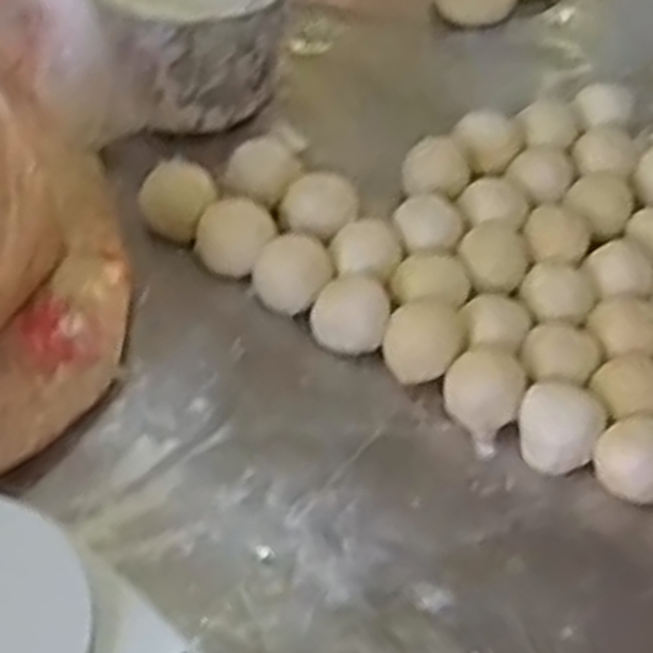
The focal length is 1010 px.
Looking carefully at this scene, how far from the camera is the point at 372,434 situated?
0.566 m

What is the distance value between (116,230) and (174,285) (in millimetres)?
48

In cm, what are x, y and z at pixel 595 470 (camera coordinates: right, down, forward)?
(14.2, 7.9, 54.9)

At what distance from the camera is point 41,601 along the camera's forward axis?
1.496ft

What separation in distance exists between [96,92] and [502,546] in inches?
14.20

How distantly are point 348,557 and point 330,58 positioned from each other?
1.291ft

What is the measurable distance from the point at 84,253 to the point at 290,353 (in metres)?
0.131

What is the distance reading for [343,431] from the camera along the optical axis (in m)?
0.566

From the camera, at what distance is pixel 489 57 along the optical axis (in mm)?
770

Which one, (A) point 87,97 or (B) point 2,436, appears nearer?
(B) point 2,436

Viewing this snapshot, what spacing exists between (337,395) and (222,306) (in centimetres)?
9.1

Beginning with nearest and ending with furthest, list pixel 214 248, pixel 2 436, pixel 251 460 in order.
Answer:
pixel 2 436 → pixel 251 460 → pixel 214 248

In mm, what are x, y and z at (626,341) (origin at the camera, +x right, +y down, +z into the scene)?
(162, 11, 579)

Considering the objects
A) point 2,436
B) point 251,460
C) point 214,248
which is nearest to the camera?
point 2,436

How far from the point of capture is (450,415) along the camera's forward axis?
0.570 meters

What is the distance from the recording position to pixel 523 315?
585 millimetres

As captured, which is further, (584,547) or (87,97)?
(87,97)

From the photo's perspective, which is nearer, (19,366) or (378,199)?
(19,366)

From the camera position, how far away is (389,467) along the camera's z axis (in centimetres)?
55.4

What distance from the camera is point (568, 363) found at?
22.25 inches

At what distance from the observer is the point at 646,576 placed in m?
0.523

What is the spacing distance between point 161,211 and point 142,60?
3.77 inches

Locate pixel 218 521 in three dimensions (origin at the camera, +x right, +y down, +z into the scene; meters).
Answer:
(-0.057, 0.102, 0.517)
